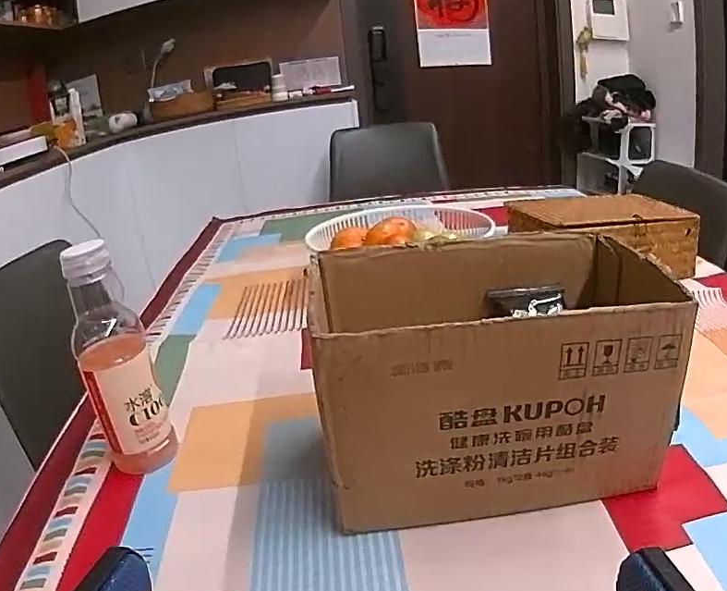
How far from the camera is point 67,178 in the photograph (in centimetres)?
153.5

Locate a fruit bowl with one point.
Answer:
[400, 229]

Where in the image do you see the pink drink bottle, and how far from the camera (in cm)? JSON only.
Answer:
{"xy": [118, 363], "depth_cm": 41.5}

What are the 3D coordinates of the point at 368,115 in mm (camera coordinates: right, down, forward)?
(16, -787, 2391)

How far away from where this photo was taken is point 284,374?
0.578m

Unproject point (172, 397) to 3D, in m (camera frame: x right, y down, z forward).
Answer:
(-0.200, 0.101, 0.561)

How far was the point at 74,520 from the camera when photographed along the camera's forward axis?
1.273 feet

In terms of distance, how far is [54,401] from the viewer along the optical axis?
2.661ft

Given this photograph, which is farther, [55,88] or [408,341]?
[55,88]

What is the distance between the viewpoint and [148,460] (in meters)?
0.443

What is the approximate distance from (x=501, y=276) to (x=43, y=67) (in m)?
2.450

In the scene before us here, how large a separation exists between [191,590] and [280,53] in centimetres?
226.1

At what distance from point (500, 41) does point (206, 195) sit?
149.8 centimetres

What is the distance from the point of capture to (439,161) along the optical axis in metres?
1.889

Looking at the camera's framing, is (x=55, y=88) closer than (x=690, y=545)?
No

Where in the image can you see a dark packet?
(527, 301)

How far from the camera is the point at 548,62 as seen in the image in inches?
95.36

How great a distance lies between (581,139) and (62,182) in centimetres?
210.3

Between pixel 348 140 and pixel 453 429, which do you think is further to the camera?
pixel 348 140

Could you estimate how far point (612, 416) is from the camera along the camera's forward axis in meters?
0.324

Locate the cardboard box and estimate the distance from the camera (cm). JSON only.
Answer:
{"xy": [502, 391], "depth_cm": 31.3}
